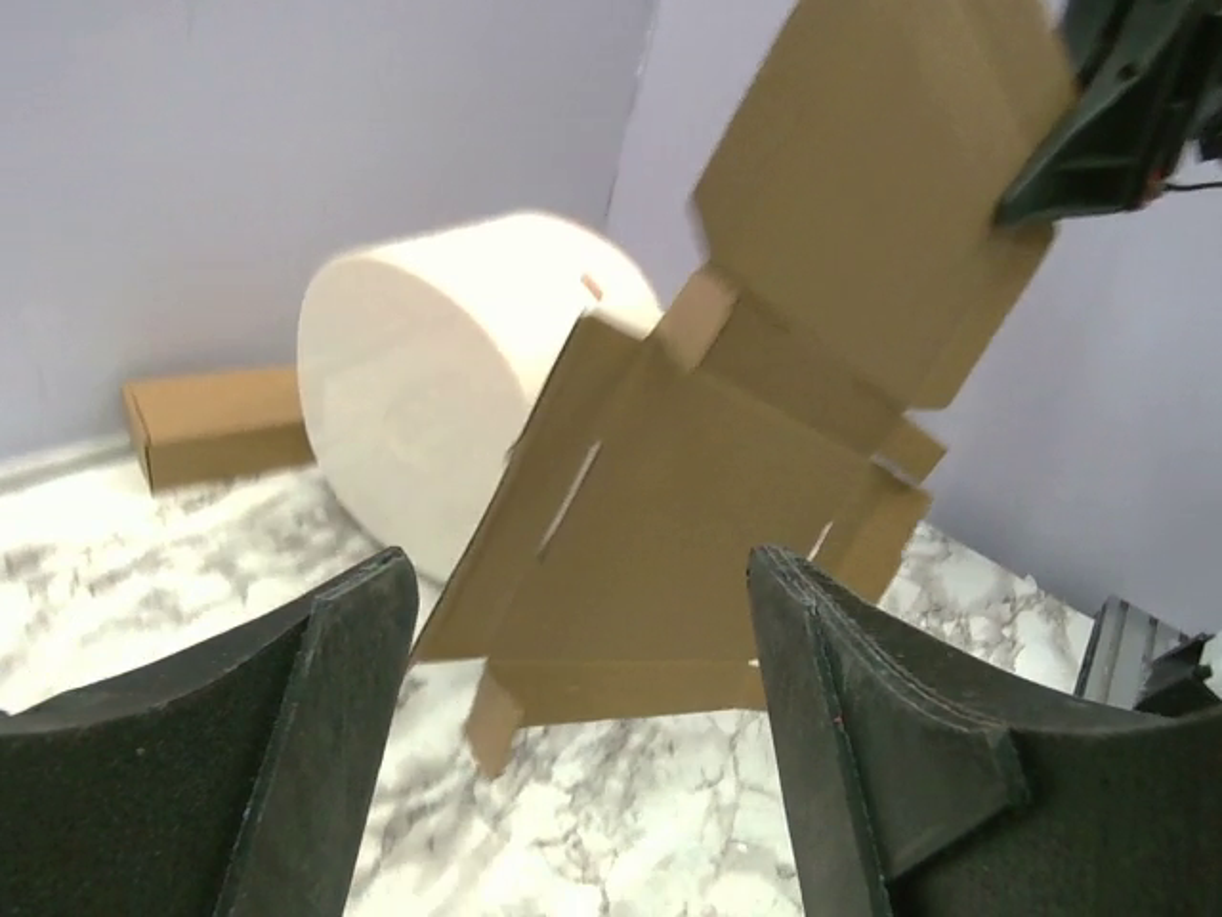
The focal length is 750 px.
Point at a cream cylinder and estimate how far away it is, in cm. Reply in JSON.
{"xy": [430, 335], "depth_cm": 45.8}
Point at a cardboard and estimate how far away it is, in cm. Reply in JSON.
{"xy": [218, 425], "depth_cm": 59.8}
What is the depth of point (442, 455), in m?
0.496
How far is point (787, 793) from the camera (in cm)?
12.4
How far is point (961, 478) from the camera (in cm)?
84.7
